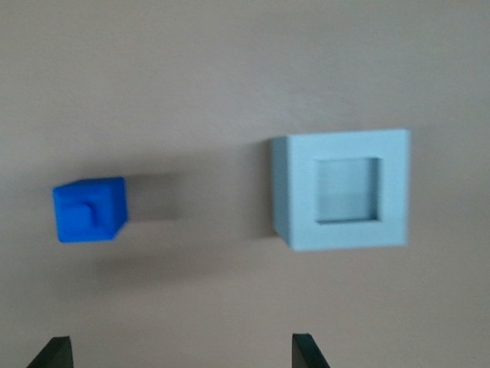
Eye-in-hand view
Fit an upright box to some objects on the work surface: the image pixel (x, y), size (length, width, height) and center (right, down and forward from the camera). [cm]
- blue block: [348, 189]; [9.4, 8.8, 7.8]; [7.3, 0.2, 32.7] cm
- blue block: [95, 209]; [4.7, 4.7, 7.1]; [-12.9, 1.9, 31.2] cm

